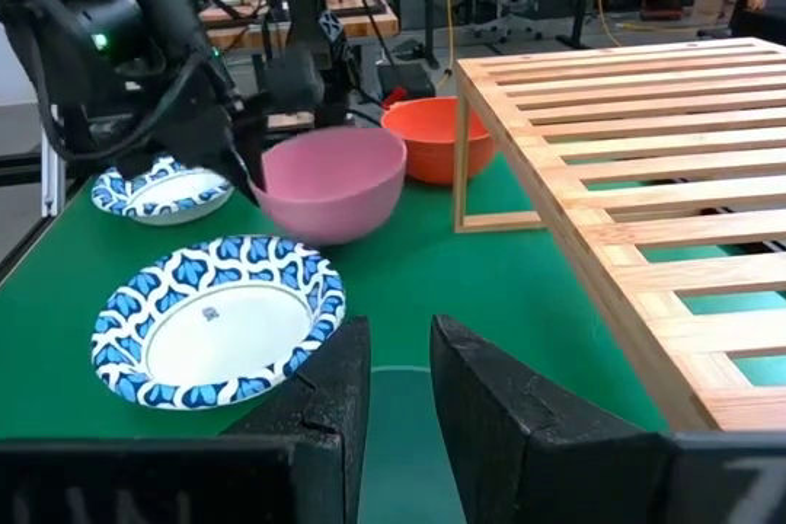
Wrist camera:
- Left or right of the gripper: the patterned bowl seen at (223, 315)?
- left
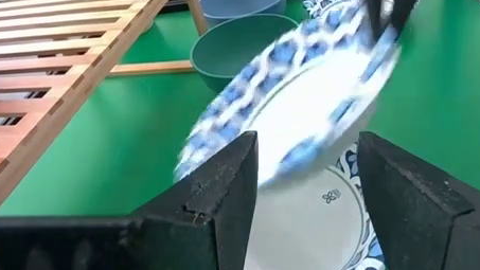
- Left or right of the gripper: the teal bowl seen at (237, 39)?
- left
